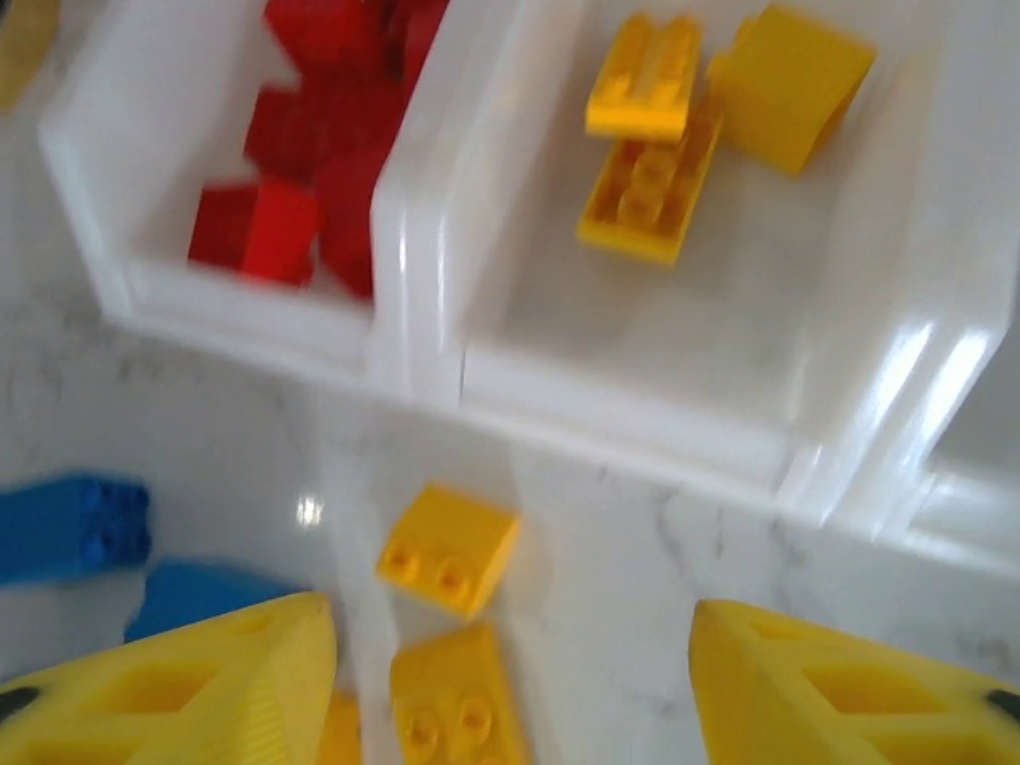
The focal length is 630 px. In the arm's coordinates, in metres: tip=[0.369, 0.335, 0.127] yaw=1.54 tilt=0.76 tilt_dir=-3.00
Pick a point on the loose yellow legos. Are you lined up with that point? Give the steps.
Loose yellow legos: pixel (450, 550)
Going straight down, the gripper lands at: (574, 611)
Offset right in the image ≈ -0.033 m
Offset up in the image ≈ 0.017 m
Image right, in the arm's axes = (cos(yaw), sin(yaw)) = (cos(1.54), sin(1.54)) = (0.031, 1.000)
Image up, in the arm's axes = (-sin(yaw), cos(yaw)) = (-1.000, 0.031)
Move = offset right · image right + offset up · image up = -0.033 · (0.031, 1.000) + 0.017 · (-1.000, 0.031) = (-0.018, -0.032) m
New position = tip + move = (0.369, 0.335) + (-0.018, -0.032) = (0.351, 0.303) m
Distance to move = √((-0.018)² + (-0.032)²) = 0.037 m
Lined up (within 0.02 m)? 0.037 ≥ 0.02, so no
